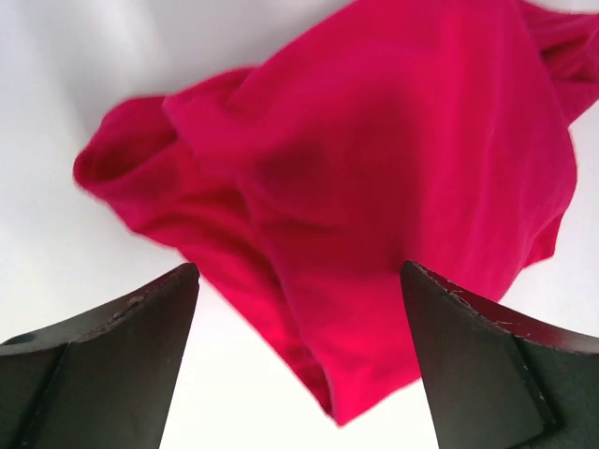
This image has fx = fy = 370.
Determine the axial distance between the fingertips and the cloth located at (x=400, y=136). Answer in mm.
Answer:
Along where the gripper points, the separation between its tips and the cloth located at (x=400, y=136) is 42 millimetres.
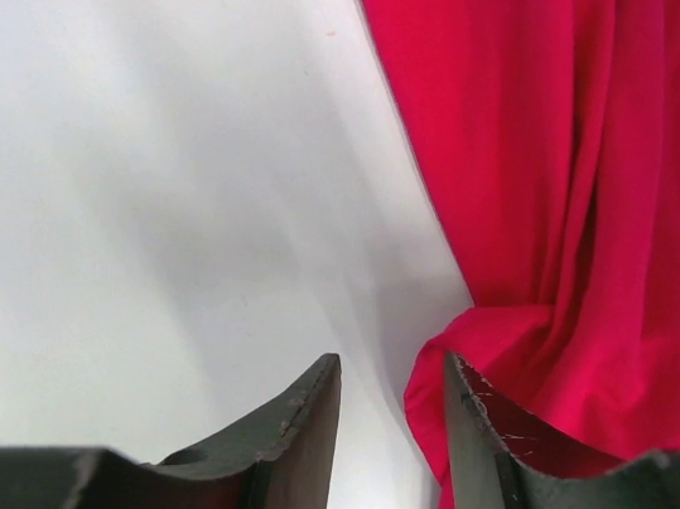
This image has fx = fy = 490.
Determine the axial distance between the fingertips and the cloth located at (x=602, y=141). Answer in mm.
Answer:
Along where the gripper points, the separation between its tips and the cloth located at (x=602, y=141) is 56 millimetres.
